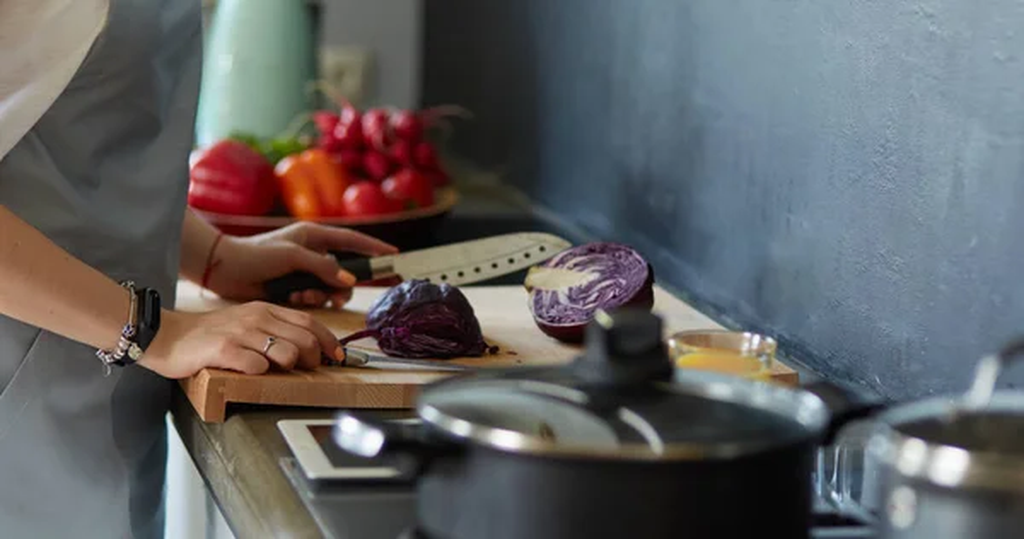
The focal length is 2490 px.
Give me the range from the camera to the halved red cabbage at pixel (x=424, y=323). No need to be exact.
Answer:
Maybe 7 feet.
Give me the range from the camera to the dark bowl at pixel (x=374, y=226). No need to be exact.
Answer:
Maybe 8 feet.
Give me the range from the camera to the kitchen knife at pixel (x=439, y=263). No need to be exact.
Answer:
Maybe 8 feet.
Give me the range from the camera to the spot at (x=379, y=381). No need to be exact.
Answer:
Maybe 6 feet.
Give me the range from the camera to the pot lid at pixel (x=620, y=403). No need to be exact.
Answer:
Maybe 5 feet.
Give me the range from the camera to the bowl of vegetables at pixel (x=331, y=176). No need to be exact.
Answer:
Maybe 9 feet.
